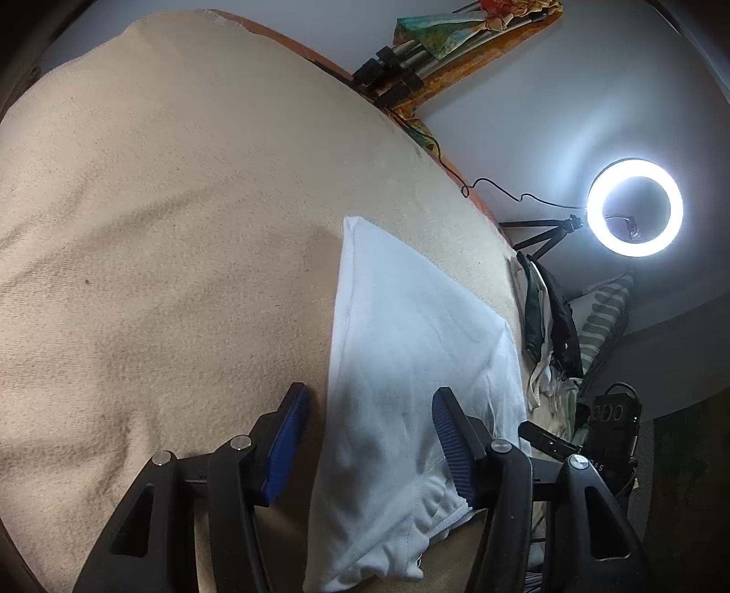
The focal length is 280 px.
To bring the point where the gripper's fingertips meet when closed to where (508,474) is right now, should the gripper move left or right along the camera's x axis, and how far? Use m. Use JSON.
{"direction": "right", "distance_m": 0.039}

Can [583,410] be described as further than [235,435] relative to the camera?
Yes

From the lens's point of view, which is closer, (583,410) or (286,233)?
(286,233)

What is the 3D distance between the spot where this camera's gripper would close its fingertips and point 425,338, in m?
0.064

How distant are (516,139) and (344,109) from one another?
355 millimetres

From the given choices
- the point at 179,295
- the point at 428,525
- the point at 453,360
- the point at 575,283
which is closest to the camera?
the point at 179,295

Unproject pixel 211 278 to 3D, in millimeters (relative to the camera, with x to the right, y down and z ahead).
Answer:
(-66, -14, 106)

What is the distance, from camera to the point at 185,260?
0.099 m

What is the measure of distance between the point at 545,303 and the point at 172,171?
0.521 meters

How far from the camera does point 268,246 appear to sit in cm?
13.2

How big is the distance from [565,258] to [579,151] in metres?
0.398

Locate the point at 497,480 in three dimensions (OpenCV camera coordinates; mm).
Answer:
(38, 48, 63)

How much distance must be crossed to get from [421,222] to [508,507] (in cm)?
24.7

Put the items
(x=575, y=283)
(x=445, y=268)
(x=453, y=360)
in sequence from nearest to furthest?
1. (x=453, y=360)
2. (x=445, y=268)
3. (x=575, y=283)

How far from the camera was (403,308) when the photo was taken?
6.74 inches

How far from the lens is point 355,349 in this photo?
13.8 cm

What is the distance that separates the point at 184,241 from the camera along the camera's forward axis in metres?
0.101

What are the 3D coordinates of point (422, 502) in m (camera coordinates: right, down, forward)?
(0.032, 0.109, 0.129)

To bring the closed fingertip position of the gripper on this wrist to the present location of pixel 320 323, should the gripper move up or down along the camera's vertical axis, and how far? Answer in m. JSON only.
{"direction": "up", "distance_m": 0.028}

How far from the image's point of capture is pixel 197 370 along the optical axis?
3.60 inches

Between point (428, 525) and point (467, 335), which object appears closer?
point (428, 525)

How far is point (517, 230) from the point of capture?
1.951 feet

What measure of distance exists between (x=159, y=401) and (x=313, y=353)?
0.248ft

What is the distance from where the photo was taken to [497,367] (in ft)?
0.764

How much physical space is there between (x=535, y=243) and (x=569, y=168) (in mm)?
218

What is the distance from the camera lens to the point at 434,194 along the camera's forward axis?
307 millimetres

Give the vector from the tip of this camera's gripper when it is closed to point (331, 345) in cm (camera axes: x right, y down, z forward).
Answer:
(-1.6, -1.8, 0.6)
